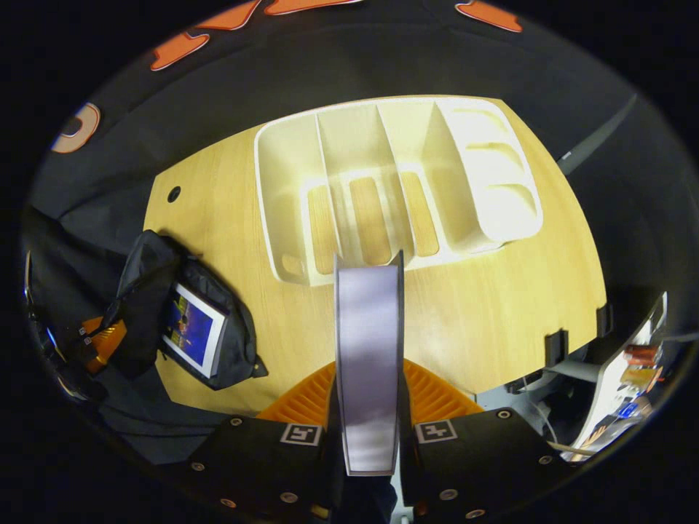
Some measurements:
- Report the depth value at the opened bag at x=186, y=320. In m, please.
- Approximately 0.368 meters.
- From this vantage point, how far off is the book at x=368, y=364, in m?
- Approximately 0.109 meters.
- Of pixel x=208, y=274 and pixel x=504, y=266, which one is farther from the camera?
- Pixel x=208, y=274.
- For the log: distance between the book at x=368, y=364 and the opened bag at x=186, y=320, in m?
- Approximately 0.430 meters.
